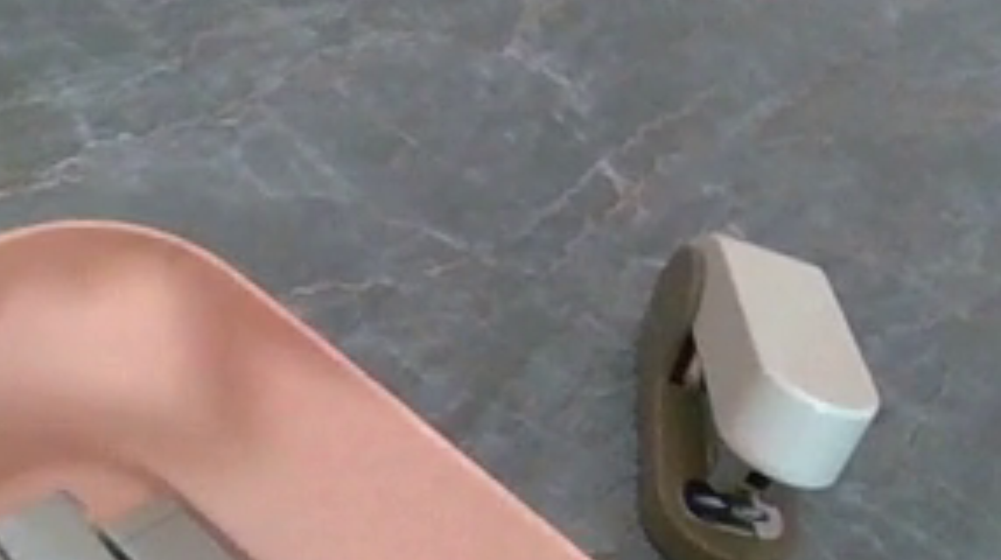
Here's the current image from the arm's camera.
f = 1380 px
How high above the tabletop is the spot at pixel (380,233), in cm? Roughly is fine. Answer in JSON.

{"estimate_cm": 0}

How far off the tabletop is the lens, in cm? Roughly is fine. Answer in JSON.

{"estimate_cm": 17}

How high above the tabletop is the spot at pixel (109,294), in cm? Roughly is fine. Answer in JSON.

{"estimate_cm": 4}

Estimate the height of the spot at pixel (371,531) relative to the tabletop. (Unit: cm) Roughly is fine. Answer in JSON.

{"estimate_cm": 3}

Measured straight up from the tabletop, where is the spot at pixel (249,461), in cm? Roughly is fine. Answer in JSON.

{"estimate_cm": 2}

